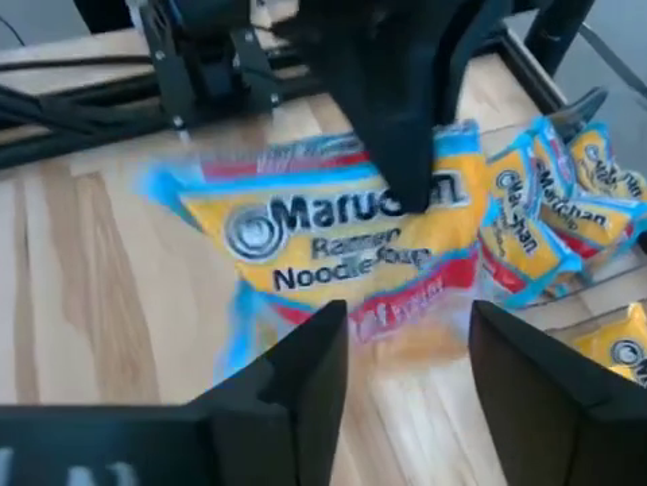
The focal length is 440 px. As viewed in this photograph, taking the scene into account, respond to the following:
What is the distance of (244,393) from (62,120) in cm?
49.3

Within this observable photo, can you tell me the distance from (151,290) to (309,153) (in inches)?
11.68

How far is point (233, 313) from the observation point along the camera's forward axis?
1.330 feet

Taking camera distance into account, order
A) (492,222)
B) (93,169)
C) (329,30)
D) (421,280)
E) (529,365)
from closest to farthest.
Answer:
(529,365) < (329,30) < (421,280) < (492,222) < (93,169)

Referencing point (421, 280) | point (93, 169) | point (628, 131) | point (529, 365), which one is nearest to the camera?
point (529, 365)

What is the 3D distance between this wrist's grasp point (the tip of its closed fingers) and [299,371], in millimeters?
46

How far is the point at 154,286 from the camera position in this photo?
418 millimetres

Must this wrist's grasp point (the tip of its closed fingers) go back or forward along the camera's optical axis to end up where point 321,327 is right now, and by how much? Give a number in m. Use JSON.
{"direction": "back", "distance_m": 0.019}

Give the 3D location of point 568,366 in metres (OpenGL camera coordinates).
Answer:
(0.040, -0.020, -0.067)

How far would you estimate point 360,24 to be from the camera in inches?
5.93

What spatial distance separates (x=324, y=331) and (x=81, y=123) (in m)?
0.481

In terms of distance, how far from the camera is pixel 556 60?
1378mm

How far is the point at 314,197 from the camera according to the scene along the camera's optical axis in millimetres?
171

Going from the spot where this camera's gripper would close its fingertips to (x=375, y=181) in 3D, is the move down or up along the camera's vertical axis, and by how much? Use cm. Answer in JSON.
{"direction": "up", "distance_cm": 4.4}

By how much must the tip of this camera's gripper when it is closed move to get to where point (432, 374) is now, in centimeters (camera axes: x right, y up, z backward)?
(7.4, -9.7, -26.9)

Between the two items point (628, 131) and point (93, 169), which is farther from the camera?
point (628, 131)

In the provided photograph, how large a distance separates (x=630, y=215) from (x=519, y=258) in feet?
0.335

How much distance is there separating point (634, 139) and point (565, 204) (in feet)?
5.067

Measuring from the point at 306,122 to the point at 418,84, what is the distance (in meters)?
0.383

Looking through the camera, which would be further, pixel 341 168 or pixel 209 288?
pixel 209 288

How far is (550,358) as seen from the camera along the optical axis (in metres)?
0.070

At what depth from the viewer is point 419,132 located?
0.510 feet

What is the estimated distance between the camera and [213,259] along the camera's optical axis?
432mm

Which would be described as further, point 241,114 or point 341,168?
point 241,114

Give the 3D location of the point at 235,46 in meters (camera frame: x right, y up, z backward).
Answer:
(-0.103, 0.232, -0.530)

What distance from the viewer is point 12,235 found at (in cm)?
44.4

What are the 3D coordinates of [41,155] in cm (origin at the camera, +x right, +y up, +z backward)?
(-29.2, 9.1, -48.6)
